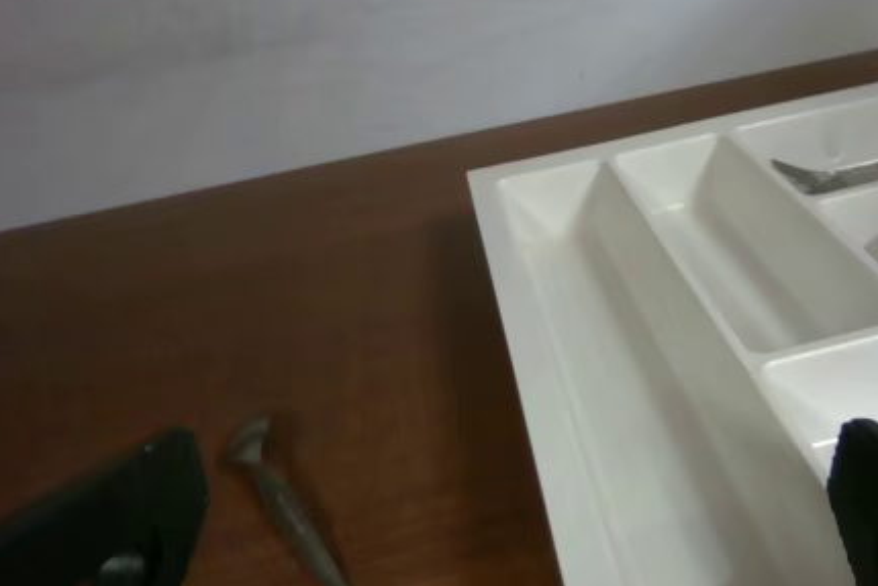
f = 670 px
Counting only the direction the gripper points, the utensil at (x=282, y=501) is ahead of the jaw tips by 139 millimetres.
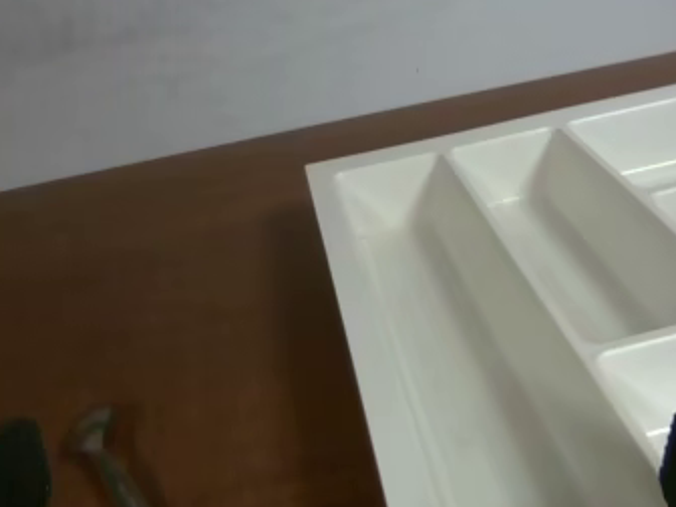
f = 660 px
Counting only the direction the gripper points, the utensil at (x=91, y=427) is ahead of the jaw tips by 175 millimetres.
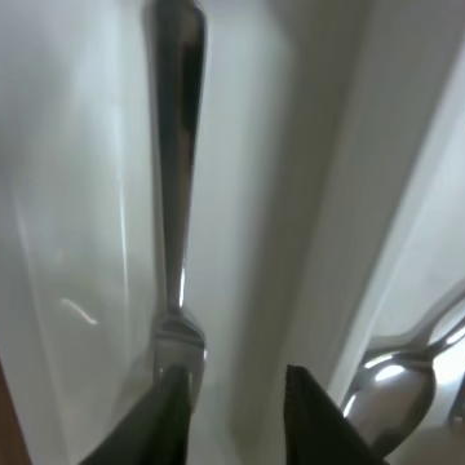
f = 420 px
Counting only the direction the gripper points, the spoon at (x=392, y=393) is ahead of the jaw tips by 68 millimetres.
